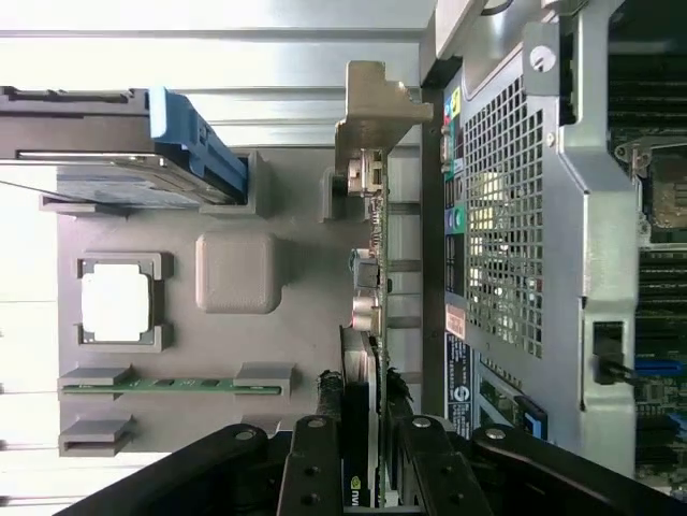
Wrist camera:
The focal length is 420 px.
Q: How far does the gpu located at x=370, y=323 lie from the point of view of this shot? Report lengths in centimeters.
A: 15.6 centimeters.
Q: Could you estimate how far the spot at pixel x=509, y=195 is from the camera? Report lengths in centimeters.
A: 18.2 centimeters.
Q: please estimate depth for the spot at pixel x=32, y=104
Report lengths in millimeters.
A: 135 millimeters.
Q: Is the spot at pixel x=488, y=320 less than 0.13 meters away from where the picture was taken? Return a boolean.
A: False
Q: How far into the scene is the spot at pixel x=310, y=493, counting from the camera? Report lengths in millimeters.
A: 75 millimeters.
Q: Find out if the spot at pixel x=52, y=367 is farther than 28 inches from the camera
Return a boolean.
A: False
